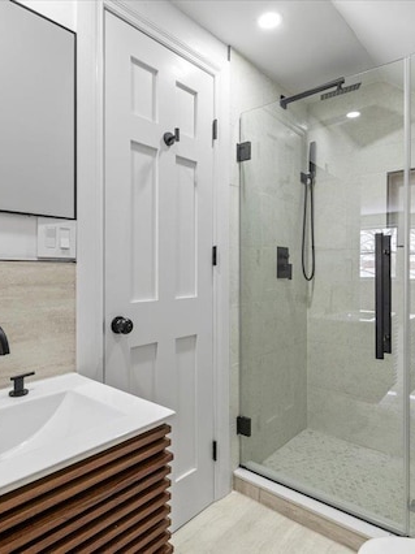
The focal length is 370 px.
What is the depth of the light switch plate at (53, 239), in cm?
131.3
